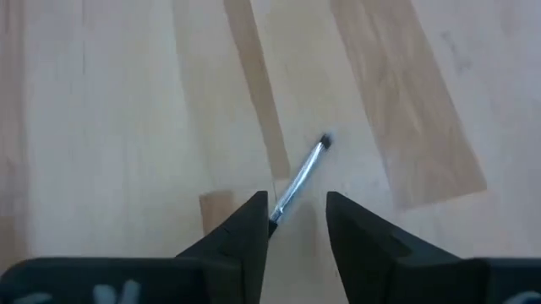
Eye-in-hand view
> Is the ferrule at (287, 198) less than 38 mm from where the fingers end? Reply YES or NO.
YES
